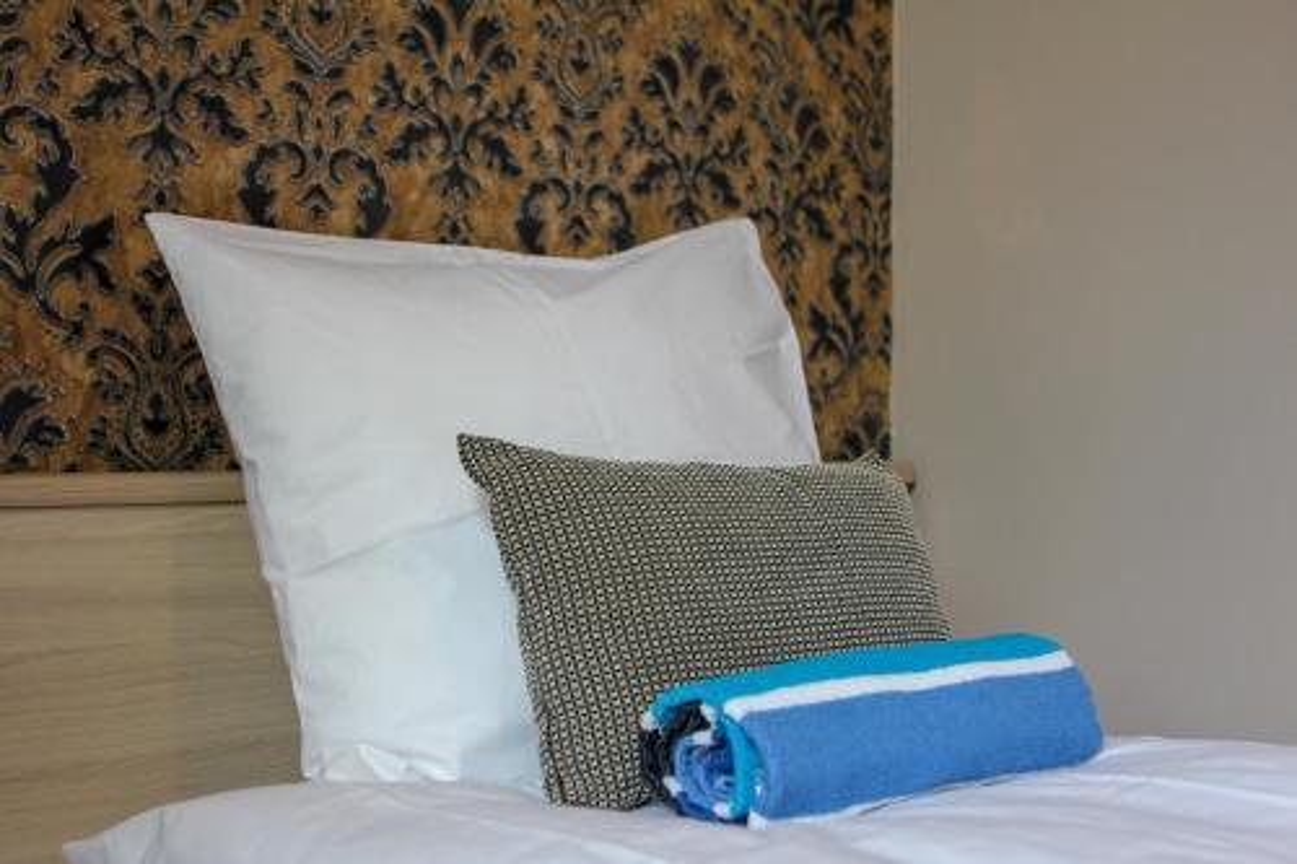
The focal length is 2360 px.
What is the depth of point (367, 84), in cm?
337.7
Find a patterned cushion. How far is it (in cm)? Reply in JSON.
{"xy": [688, 587], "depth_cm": 258.9}
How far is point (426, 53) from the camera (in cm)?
344.2
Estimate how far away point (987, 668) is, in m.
2.582
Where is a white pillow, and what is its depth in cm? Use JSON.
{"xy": [398, 411], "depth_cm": 282.5}
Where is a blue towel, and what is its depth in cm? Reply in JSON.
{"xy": [865, 727], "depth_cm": 242.3}
